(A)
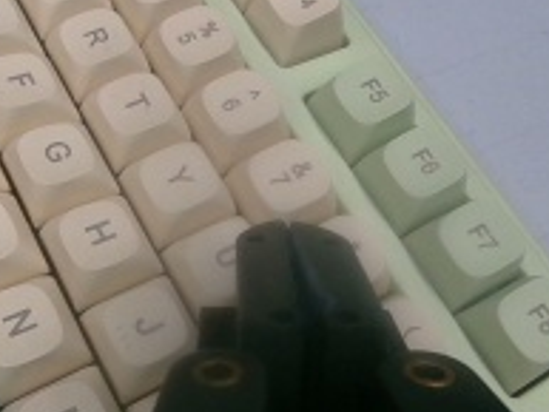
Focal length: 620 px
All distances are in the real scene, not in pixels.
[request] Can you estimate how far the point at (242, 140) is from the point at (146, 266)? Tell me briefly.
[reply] Best guess: 3.3 centimetres.
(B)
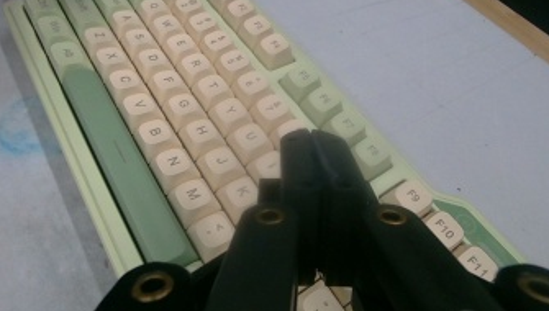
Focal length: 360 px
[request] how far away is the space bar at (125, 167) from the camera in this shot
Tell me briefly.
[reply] Roughly 15.6 centimetres from the viewpoint.
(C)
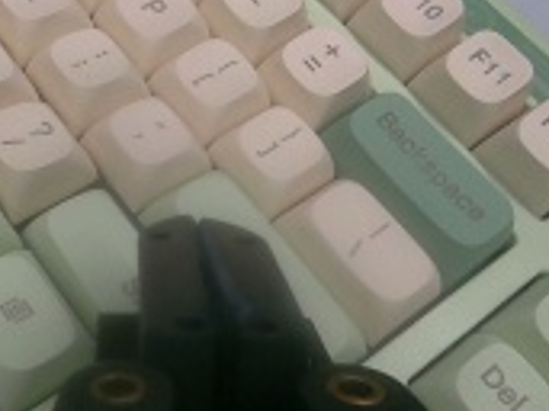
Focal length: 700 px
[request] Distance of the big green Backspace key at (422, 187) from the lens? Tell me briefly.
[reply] 13.1 centimetres from the camera.
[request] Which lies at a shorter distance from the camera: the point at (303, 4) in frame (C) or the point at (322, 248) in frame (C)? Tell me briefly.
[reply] The point at (322, 248) in frame (C) sits closer.
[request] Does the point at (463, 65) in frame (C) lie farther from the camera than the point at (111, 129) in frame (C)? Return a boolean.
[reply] True
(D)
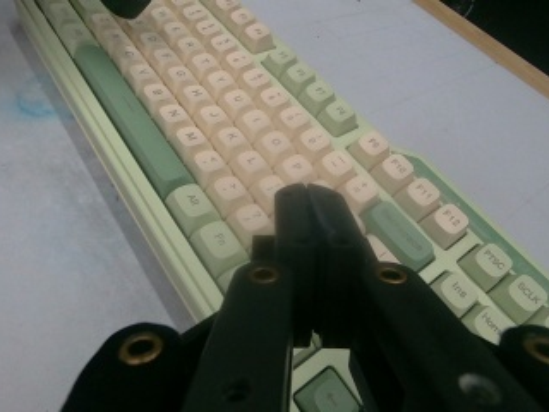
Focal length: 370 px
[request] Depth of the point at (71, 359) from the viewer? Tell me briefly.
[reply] About 14.8 centimetres.
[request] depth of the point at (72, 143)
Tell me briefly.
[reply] Estimated at 21.1 centimetres.
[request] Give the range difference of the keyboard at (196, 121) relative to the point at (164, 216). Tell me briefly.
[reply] Roughly 3.5 centimetres farther from the camera.
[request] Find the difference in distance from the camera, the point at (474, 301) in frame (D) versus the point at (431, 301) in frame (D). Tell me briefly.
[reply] Around 9.6 centimetres deeper.
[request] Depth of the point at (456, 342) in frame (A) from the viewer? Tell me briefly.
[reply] Looks like 11.6 centimetres.
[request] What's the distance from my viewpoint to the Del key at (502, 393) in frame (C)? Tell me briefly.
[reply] Close to 11.7 centimetres.
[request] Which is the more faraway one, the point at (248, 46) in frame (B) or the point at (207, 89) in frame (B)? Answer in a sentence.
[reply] The point at (248, 46) in frame (B) is the more distant one.
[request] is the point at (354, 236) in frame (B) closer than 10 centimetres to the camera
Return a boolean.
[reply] True
